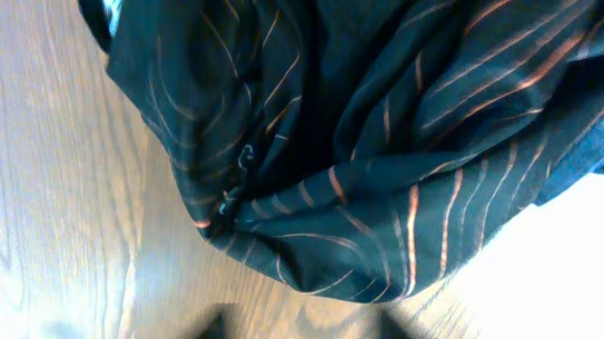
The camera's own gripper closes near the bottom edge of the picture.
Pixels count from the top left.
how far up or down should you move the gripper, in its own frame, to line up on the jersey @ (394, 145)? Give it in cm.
3.2 cm up.
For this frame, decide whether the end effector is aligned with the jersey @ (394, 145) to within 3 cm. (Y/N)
N
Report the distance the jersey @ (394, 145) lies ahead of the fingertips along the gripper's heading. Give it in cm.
6.4 cm.
